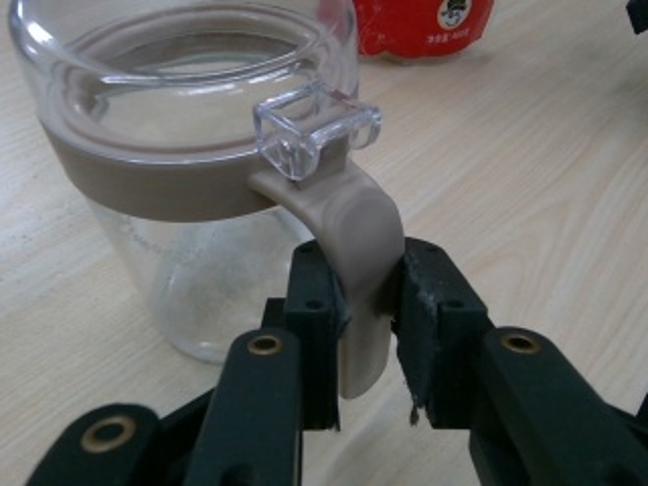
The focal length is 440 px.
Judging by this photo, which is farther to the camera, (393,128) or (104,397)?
(393,128)

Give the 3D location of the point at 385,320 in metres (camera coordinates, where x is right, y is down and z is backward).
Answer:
(0.013, 0.017, -0.096)

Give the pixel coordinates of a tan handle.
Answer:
(361, 274)

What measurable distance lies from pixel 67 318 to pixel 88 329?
0.033 feet

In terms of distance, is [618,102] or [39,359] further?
[618,102]

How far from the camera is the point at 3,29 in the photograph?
0.33 meters

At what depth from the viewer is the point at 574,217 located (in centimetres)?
20.7

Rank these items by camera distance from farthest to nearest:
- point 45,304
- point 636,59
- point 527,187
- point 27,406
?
point 636,59 → point 527,187 → point 45,304 → point 27,406

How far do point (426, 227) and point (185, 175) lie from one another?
0.14 m

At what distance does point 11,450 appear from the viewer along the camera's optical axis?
13.8 centimetres

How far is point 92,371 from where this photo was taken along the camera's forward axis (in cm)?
15.5

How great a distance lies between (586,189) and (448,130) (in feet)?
0.26

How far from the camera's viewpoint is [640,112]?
26.6cm

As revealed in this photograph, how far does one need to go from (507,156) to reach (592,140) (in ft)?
0.19

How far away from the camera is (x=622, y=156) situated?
0.24m

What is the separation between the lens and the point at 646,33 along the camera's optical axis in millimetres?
337

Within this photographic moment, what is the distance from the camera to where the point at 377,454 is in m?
0.14

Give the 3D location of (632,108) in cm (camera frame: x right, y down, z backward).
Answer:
(19.3, -8.4, -27.0)
